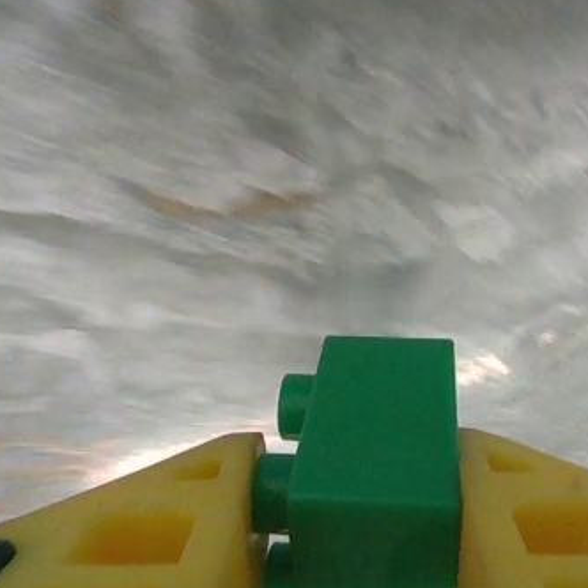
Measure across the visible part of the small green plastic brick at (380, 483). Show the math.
True span ~ 2.3 cm
Opposite edges: (255, 483), (457, 483)
Span in pixels = 457 - 255 = 202 px
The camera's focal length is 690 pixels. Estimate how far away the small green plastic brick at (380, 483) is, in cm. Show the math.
Distance = focal length * true span / span in pixels = 690 * 2.3 / 202 = 7.9 cm
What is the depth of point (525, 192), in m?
0.14
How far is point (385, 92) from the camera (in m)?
0.13
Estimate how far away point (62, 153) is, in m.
0.14
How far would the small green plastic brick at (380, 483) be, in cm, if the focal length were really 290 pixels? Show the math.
Distance = focal length * true span / span in pixels = 290 * 2.3 / 202 = 3.3 cm
